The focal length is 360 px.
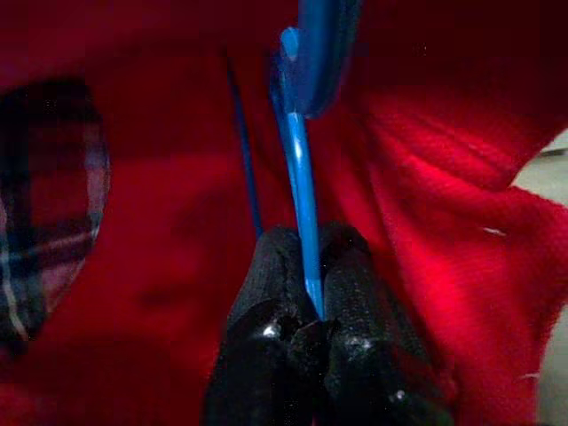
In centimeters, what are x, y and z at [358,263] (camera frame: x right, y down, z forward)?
(1.5, 1.2, 7.5)

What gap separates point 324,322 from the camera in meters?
0.065

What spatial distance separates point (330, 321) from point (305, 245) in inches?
0.65

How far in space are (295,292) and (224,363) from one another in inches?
0.70

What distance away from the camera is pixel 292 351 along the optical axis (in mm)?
60

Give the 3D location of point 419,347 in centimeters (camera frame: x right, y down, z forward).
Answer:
(2.4, 2.5, 6.3)

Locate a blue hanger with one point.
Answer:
[300,169]

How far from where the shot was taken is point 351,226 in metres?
0.088

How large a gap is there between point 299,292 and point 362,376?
0.062 feet

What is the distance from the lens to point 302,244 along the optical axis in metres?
0.075

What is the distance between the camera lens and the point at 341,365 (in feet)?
0.198

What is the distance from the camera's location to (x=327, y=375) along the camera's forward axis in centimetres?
6.3

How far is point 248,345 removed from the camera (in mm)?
60

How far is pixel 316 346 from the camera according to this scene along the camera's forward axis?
0.063 meters
